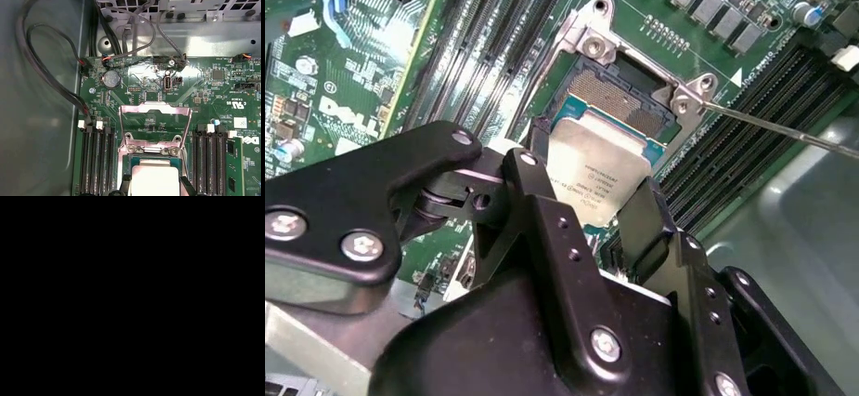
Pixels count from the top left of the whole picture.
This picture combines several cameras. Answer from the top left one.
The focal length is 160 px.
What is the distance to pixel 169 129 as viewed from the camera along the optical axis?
0.181m

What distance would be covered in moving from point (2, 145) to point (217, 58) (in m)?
0.214

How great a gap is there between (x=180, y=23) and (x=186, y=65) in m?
0.065

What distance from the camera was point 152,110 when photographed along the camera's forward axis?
7.06 inches

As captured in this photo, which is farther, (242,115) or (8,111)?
(242,115)

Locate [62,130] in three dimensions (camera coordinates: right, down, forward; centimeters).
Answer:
(-7.2, 3.2, 16.8)

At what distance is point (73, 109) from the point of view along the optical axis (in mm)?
190

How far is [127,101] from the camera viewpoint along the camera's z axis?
0.191 metres

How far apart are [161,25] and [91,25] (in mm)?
97

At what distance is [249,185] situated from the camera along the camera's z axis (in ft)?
0.543

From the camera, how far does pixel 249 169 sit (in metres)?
0.168

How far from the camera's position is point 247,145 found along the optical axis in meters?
0.170

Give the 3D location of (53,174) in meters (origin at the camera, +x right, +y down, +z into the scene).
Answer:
(-0.075, 0.072, 0.154)

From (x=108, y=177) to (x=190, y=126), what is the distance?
0.355 ft

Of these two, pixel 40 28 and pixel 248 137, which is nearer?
pixel 40 28

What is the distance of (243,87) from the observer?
0.555 feet
